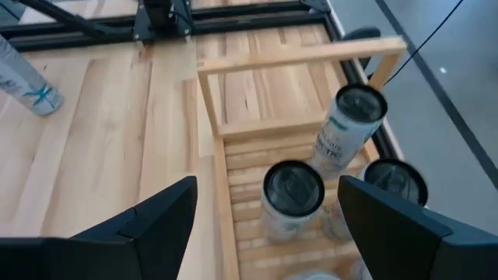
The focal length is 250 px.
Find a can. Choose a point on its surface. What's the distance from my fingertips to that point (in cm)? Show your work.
Where the fingertips would meet: at (271, 185), depth ≈ 10.9 cm
Can: at (359, 108), depth ≈ 27.0 cm
Ahead = object depth - fingertip depth = 27.0 - 10.9 = 16.1 cm
Right of the fingertips ≈ 11.0 cm
Down from the fingertips ≈ -5.4 cm
Distance = √(ahead² + right² + down²) = √(16.1² + 11.0² + (-5.4)²) = 20.2 cm
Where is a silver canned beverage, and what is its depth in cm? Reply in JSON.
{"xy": [23, 82], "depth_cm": 41.8}
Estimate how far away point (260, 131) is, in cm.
42.0
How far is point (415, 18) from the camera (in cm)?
185.1
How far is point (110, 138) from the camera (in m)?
0.442
